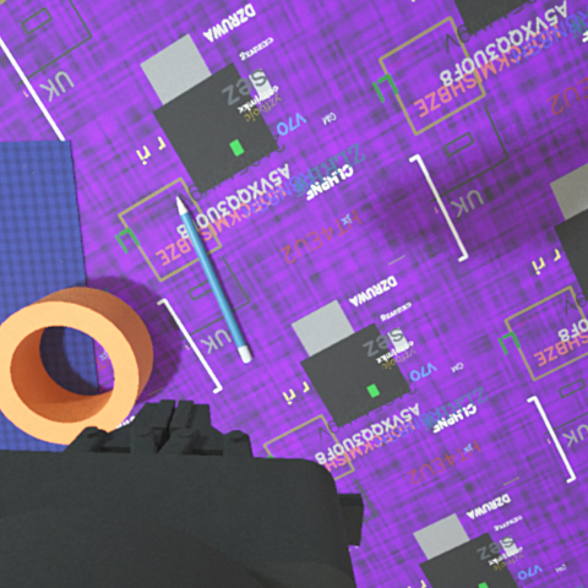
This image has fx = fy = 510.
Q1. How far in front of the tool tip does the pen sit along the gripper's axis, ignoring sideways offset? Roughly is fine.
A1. 23 centimetres

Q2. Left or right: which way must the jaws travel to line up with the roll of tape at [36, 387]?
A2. left

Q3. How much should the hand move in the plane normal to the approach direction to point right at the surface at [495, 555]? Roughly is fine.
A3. 24 centimetres right, 26 centimetres down

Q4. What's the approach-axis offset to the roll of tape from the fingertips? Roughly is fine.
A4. 21 centimetres

